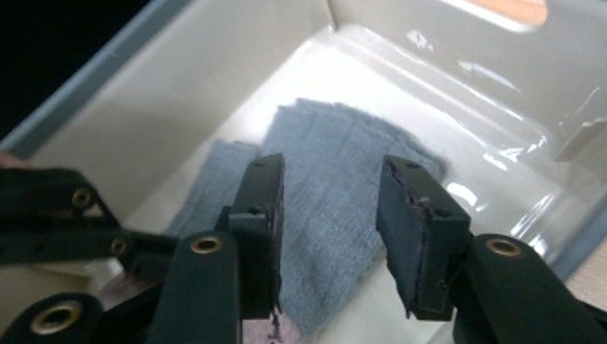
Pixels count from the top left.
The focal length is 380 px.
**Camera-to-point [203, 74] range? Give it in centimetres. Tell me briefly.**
Looking through the camera, point [203, 74] is about 21.5 centimetres away.

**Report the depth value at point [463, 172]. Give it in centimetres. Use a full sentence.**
From the look of it, point [463, 172] is 19.1 centimetres from the camera.

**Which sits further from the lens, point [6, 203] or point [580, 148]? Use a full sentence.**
Between point [580, 148] and point [6, 203], the more distant from the lens is point [580, 148].

